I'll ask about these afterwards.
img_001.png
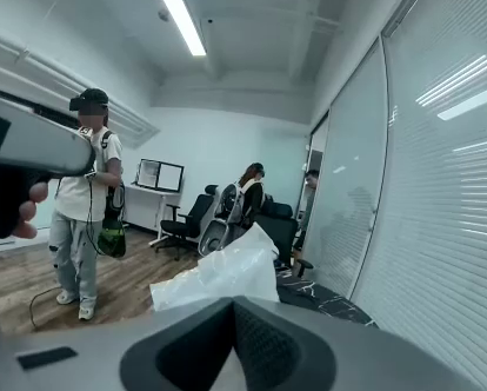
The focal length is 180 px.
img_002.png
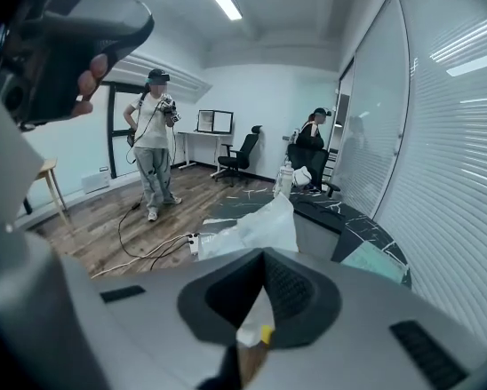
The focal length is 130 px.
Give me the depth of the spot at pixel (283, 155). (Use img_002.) 255 cm
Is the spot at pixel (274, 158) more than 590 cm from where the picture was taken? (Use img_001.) No
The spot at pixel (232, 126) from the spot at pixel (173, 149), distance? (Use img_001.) 116 cm
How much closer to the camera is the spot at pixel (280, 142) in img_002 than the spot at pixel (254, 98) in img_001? 54 cm
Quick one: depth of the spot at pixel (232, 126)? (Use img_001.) 302 cm
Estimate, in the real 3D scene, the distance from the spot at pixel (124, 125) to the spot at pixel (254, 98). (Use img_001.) 242 cm
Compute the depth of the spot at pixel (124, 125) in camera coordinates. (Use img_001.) 275 cm
